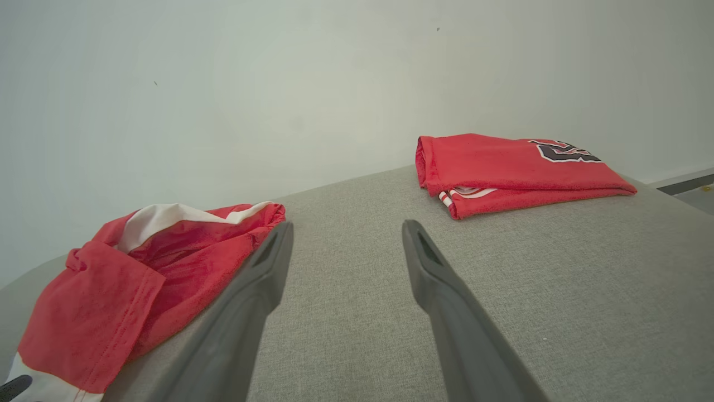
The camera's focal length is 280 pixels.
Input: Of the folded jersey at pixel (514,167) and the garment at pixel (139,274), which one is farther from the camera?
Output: The folded jersey.
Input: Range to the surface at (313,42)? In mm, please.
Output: 524 millimeters.
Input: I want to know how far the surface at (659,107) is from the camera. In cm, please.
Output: 60.7 centimeters.
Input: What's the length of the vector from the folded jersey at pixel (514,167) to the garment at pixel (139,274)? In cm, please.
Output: 40.6 centimeters.
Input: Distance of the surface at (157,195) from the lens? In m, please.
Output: 0.648 meters.
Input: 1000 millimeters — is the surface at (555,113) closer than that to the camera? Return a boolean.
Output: True
